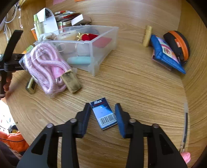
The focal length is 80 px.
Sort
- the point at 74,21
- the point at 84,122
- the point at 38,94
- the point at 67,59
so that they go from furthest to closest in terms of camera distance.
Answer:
the point at 74,21 → the point at 67,59 → the point at 38,94 → the point at 84,122

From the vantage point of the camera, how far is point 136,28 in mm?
278

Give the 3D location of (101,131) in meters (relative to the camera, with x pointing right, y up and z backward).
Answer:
(-0.002, -0.067, -0.106)

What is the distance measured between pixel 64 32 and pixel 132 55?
0.245 meters

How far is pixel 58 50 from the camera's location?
161 millimetres

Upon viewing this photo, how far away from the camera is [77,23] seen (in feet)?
0.908

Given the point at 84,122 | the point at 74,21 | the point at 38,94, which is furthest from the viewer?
the point at 74,21

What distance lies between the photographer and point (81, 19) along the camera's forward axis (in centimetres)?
25.6

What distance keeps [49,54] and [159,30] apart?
42.8 cm

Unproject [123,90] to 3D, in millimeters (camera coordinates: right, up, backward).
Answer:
(41, -9, -152)

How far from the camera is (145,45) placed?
0.937 ft

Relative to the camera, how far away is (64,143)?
0.046 metres

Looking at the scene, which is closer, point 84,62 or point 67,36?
point 84,62

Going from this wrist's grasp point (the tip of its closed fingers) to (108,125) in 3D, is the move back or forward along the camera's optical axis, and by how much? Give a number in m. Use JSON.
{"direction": "back", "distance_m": 0.022}

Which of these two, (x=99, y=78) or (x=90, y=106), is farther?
(x=99, y=78)

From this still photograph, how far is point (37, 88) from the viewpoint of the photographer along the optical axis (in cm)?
15.1

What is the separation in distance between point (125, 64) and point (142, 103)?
0.114m

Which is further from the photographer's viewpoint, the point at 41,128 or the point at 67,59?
the point at 67,59

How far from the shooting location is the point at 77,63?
17.0 centimetres

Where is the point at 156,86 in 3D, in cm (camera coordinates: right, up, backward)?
(13.0, -0.1, -15.8)

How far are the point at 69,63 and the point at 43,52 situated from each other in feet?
0.251

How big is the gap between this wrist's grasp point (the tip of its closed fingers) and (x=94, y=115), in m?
0.020

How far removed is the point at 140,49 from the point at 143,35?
10.7 centimetres

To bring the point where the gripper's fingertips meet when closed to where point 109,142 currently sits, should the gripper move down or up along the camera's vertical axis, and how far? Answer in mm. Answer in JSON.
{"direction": "down", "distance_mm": 45}

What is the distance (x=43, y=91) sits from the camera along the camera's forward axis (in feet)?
0.480

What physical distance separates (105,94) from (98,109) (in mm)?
35

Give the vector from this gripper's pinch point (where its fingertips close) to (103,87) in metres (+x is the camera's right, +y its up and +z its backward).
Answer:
(0.002, 0.033, -0.026)
